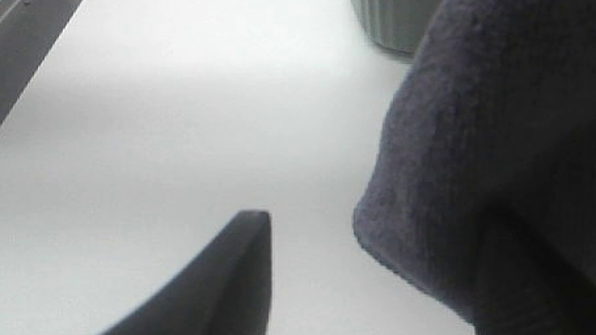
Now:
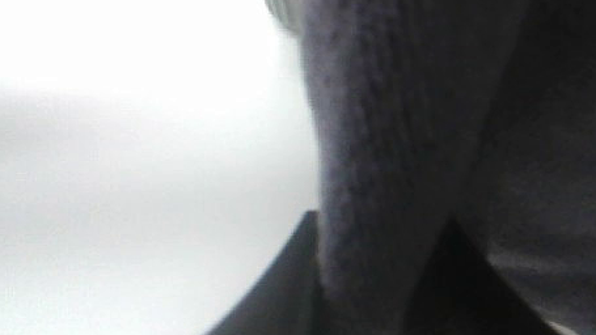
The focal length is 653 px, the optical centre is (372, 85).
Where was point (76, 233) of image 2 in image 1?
[168, 209]
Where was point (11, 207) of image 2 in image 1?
[107, 179]
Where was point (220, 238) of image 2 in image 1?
[304, 229]
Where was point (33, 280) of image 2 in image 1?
[125, 247]
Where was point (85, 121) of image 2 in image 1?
[180, 110]
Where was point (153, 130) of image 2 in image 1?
[243, 124]
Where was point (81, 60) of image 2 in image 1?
[178, 56]
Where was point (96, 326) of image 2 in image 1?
hidden
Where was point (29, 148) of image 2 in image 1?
[127, 129]
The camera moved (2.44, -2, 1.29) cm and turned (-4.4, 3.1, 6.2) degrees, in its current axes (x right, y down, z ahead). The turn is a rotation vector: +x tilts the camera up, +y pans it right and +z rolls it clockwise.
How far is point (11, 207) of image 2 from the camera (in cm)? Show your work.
In image 1: (107, 179)
Lens distortion: small
With the camera's turn undone = (107, 179) rotated by (4.4, -3.1, -6.2) degrees = (77, 160)
Shift in x = 77 - 11 = 66 px
Pixels from centre = 77 - 372 = -295 px
Depth = (focal length · move right - pixels from centre · move ahead) / shift = (653 · 2.44 - (-295) · 1.29) / 66 = (1593.32 - (-380.55)) / 66 = 1973.87 / 66 = 29.9 cm
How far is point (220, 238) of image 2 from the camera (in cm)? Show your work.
In image 1: (304, 229)
Lens distortion: small
With the camera's turn undone = (304, 229) rotated by (4.4, -3.1, -6.2) degrees = (283, 186)
Shift in x = 283 - 220 = 63 px
Pixels from centre = 283 - 372 = -89 px
Depth = (focal length · move right - pixels from centre · move ahead) / shift = (653 · 2.44 - (-89) · 1.29) / 63 = (1593.32 - (-114.81)) / 63 = 1708.13 / 63 = 27.1 cm
